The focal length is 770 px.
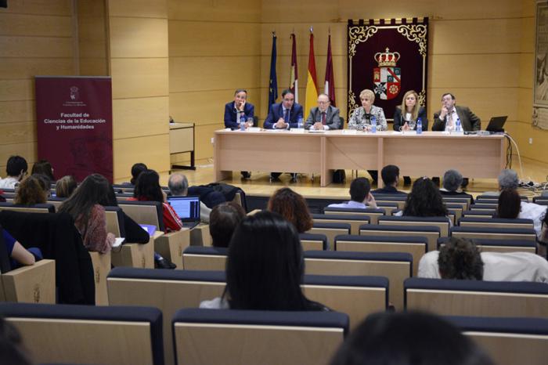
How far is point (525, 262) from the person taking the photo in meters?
3.43

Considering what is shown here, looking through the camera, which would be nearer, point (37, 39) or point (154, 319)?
point (154, 319)

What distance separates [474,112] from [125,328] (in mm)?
12069

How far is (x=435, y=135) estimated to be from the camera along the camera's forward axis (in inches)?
388

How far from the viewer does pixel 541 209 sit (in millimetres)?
5730

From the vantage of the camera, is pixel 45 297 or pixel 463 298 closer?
pixel 463 298

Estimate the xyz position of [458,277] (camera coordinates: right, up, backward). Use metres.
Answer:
(0.75, -0.39, -3.16)

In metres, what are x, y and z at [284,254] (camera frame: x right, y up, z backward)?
(0.03, -0.19, -2.03)

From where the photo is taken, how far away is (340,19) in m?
13.6

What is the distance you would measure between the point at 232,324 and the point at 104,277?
10.4ft

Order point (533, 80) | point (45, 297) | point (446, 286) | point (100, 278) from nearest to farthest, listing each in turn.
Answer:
point (446, 286) < point (45, 297) < point (100, 278) < point (533, 80)

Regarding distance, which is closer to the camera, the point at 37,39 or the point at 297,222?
the point at 297,222

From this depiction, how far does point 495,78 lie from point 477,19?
1066 mm

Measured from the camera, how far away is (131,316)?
2006 millimetres

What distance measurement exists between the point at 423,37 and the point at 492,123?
370 centimetres

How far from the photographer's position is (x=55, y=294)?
13.6 ft

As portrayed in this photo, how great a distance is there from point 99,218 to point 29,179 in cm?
65

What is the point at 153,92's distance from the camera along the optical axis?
11492mm

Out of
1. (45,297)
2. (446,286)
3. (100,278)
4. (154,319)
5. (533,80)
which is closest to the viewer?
(154,319)

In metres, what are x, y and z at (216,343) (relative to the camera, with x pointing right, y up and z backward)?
(-0.14, -0.40, -1.92)

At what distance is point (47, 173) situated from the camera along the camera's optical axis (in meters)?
7.62

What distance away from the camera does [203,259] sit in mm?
3365

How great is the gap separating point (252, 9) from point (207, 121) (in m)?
2.24
